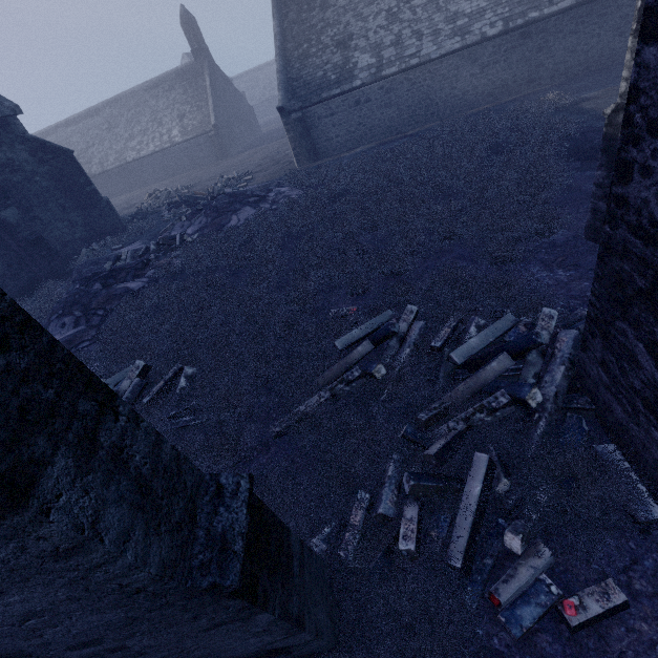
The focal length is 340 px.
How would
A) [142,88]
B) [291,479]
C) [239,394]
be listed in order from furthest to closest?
[142,88], [239,394], [291,479]

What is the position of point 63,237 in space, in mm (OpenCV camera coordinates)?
(-13905, -4786, 17611)

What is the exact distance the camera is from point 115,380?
23.2 feet

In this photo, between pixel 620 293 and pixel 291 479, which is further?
pixel 291 479

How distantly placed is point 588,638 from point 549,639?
28 cm

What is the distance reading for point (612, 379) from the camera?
339 cm

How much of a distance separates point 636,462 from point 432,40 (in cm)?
2111

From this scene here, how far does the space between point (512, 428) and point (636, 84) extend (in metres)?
3.25

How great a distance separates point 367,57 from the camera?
58.8 ft

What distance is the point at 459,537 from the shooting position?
3.08 meters

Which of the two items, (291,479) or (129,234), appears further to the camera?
(129,234)

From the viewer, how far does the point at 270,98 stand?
7144 centimetres

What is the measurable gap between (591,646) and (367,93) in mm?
21842

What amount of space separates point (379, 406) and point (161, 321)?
22.6 feet

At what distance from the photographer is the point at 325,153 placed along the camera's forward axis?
2034cm

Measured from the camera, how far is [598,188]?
5.90 m

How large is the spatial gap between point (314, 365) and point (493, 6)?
69.2 feet

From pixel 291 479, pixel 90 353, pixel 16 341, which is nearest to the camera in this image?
pixel 16 341

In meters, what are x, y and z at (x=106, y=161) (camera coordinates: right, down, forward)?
(-25.47, -19.24, 38.48)

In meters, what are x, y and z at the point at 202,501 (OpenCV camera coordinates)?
(-0.75, 1.01, 1.98)

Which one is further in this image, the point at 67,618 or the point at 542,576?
the point at 542,576

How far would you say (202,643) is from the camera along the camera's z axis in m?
2.14

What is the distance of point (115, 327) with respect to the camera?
9347 mm
